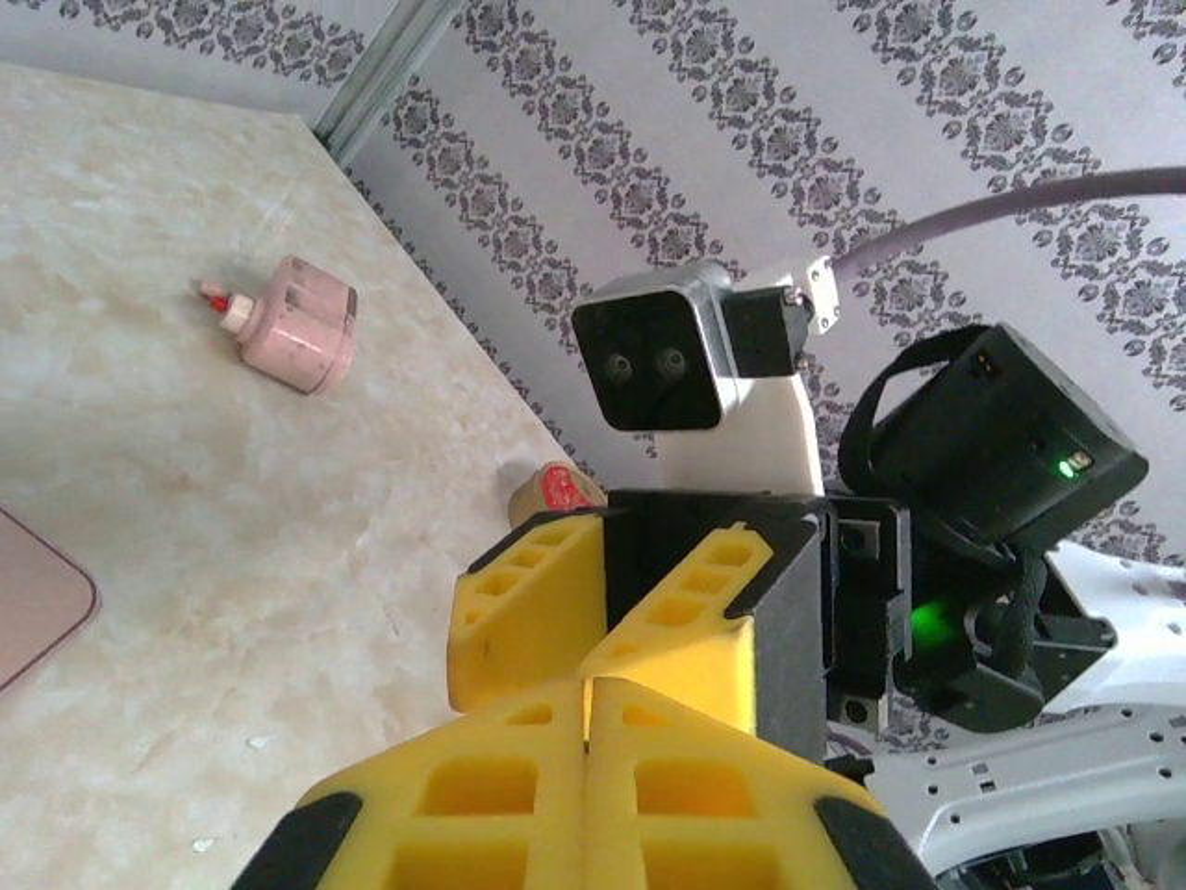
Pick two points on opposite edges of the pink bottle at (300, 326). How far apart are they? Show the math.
Actual size ≈ 8.5 cm
Edges: (234, 293), (353, 352)
Size in the image = √((353 - 234)² + (352 - 293)²) = 133 px
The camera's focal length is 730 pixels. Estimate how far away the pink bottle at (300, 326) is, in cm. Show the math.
Distance from the camera = focal length × actual size / size in the image = 730 × 8.5 / 133 = 46.7 cm
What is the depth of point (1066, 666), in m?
0.28
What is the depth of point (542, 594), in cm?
18.0
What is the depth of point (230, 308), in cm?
47.6
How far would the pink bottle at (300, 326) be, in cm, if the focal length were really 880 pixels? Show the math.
Distance from the camera = focal length × actual size / size in the image = 880 × 8.5 / 133 = 56.2 cm
